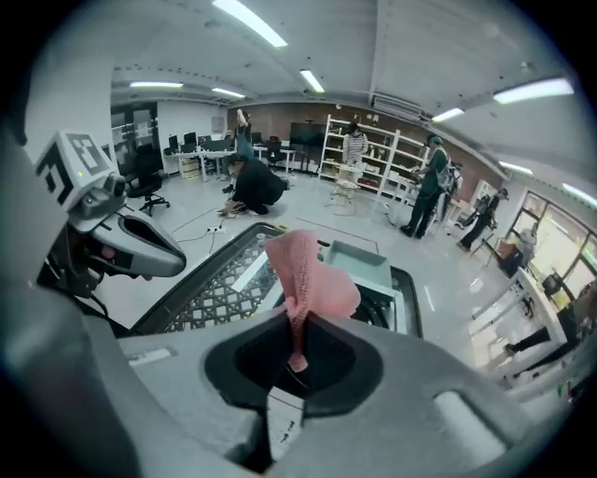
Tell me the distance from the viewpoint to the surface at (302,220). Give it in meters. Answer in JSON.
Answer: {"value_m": 2.01}
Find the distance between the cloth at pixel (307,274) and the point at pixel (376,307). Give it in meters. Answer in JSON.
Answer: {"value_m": 0.23}
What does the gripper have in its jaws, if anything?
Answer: It is holding a piece of soft pink fabric.
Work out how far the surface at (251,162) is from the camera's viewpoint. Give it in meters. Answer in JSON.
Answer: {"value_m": 1.52}
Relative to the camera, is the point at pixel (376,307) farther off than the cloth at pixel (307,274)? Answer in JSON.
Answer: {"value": true}
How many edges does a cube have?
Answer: A cube has twelve edges.
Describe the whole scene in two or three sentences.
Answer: A wide fisheye view shows a bright room with desks, monitors, white shelves and several people standing or crouching. In the foreground are parts of a grey gripper, with a pink cloth-like item at its jaws. Another grey device with a black-and-white marker is on the left, and a dark crate with a pale green tray is just beyond the gripper.
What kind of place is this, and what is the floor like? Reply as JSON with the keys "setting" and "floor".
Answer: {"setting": "indoor lab or office workspace", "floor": "light-coloured and shiny"}
